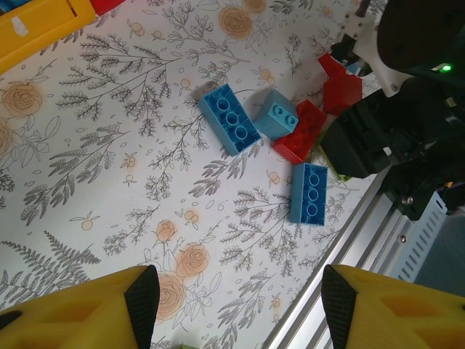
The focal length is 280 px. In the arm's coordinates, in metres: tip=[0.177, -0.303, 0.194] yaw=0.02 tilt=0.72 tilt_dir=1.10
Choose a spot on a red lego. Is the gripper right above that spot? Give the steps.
Red lego: pixel (294, 145)
Spot straight below the gripper: (165, 243)
Offset right in the image ≈ 0.128 m
Offset up in the image ≈ 0.095 m
Image right, in the arm's axes = (cos(yaw), sin(yaw)) = (cos(0.02), sin(0.02)) = (1.000, 0.020)
Image up, in the arm's axes = (-sin(yaw), cos(yaw)) = (-0.020, 1.000)
Move = offset right × image right + offset up × image up = 0.128 × (1.000, 0.020) + 0.095 × (-0.020, 1.000) = (0.126, 0.098) m
Goal = tip + move = (0.177, -0.303) + (0.126, 0.098) = (0.303, -0.205) m
Distance to move = √(0.126² + 0.098²) = 0.160 m
Lined up (within 0.02 m)? 0.160 ≥ 0.02, so no
